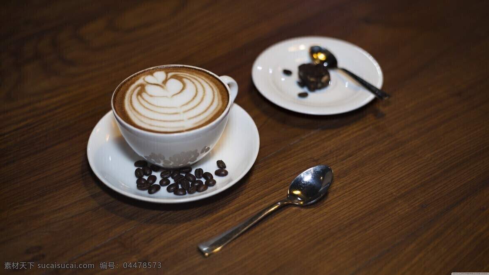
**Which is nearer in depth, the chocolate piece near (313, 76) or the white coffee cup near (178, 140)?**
the white coffee cup

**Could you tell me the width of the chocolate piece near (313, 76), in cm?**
about 3.5cm

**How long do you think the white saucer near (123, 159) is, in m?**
about 0.150m

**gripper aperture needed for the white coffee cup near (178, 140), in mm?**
about 98mm

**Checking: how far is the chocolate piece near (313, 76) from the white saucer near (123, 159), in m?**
about 0.218m

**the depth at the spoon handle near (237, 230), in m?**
about 0.522m

